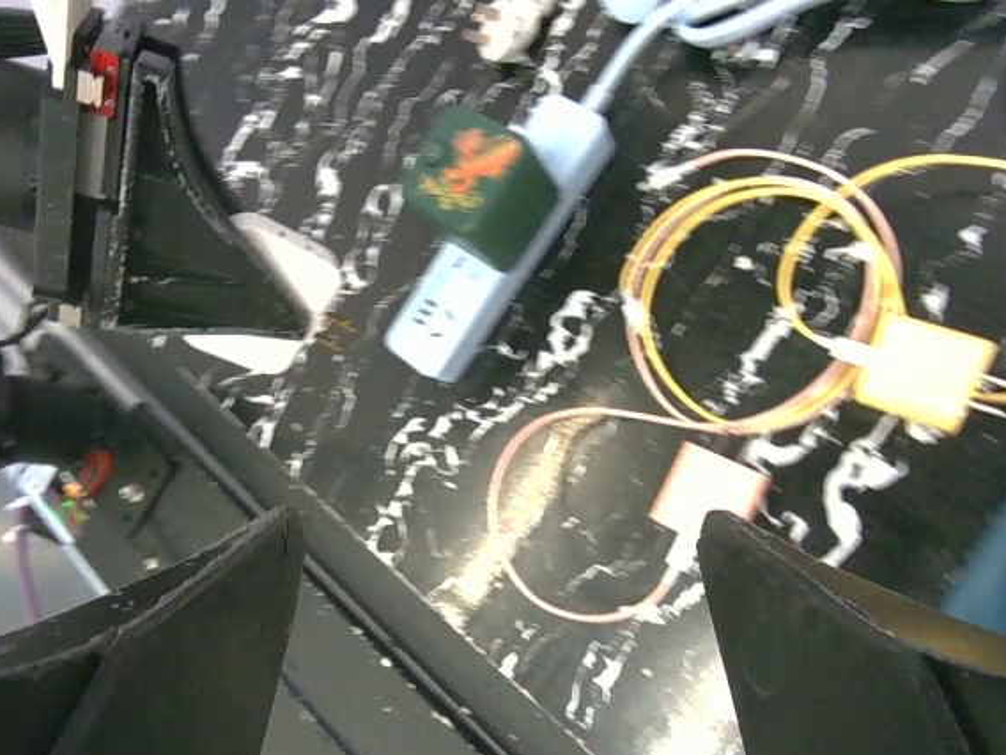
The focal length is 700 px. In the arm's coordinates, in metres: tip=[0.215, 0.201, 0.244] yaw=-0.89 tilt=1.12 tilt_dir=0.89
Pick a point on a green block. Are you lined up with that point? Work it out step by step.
Green block: at (479, 185)
Where the gripper would land if lowered straight down: (680, 552)
Offset right in the image ≈ -0.071 m
Offset up in the image ≈ 0.173 m
Image right, in the arm's axes = (cos(yaw), sin(yaw)) = (cos(-0.89), sin(-0.89)) = (0.629, -0.777)
Image up, in the arm's axes = (-sin(yaw), cos(yaw)) = (0.777, 0.629)
Move = offset right · image right + offset up · image up = -0.071 · (0.629, -0.777) + 0.173 · (0.777, 0.629) = (0.090, 0.164) m
Goal = tip + move = (0.215, 0.201) + (0.090, 0.164) = (0.305, 0.365) m
Length of the move = √(0.090² + 0.164²) = 0.187 m
Lined up (within 0.02 m)? 0.187 ≥ 0.02, so no
